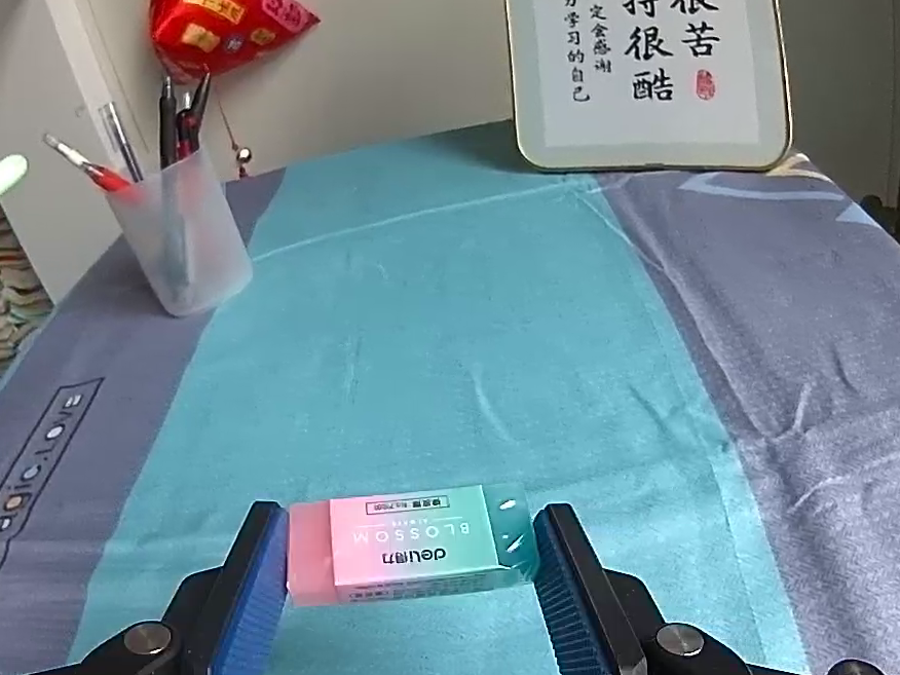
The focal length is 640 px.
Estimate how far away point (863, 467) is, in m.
0.176
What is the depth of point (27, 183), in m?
0.763
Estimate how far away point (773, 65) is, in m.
0.331
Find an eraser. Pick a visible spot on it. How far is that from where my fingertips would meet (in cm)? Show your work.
Where the fingertips would meet: at (417, 529), depth ≈ 12.9 cm
Eraser: at (443, 540), depth ≈ 11.6 cm
Ahead = object depth - fingertip depth = 11.6 - 12.9 = -1.3 cm
Right of the fingertips ≈ 0.5 cm
Down from the fingertips ≈ -0.2 cm
Distance = √(ahead² + right² + down²) = √((-1.3)² + 0.5² + (-0.2)²) = 1.4 cm
